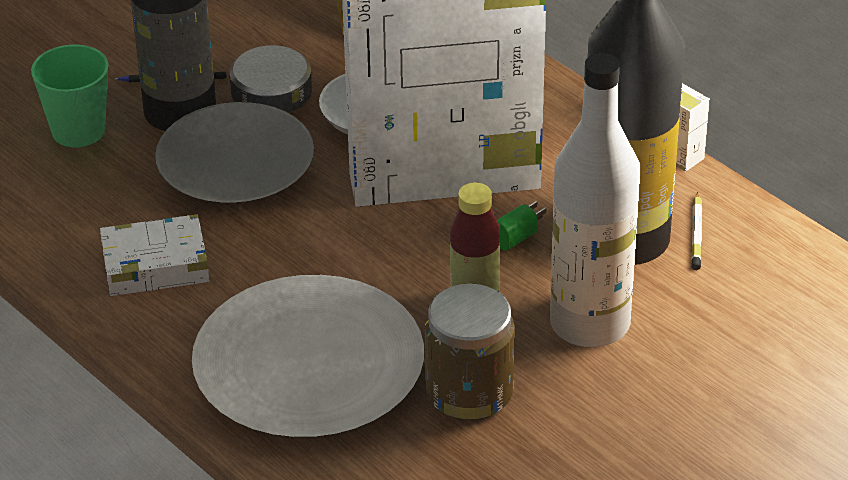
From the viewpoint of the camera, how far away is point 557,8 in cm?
374.8

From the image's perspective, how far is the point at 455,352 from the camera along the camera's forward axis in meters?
2.087

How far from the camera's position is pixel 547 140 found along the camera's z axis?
2.440 meters

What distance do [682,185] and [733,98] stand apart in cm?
121.5

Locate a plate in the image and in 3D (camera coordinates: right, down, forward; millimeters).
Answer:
(308, 355), at (-107, 107, 2202)

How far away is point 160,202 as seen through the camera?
2.374m

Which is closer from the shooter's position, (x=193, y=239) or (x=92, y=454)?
(x=193, y=239)

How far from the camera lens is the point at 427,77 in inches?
89.38

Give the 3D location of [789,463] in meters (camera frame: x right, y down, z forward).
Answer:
(0.322, 0.197, 2.099)

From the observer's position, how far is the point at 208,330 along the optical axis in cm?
221.1

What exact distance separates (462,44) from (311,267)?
0.856 feet

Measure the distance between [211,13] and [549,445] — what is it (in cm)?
74.1

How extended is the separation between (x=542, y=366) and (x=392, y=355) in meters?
0.138

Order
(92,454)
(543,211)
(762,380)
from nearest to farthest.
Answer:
(762,380) → (543,211) → (92,454)

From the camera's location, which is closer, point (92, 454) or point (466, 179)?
point (466, 179)

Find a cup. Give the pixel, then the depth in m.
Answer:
(73, 93), 2.381 m

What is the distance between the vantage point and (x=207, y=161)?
2415 mm

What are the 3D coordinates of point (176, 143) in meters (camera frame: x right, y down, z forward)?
(-0.251, -0.098, 2.417)

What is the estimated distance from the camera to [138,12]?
2.372 metres
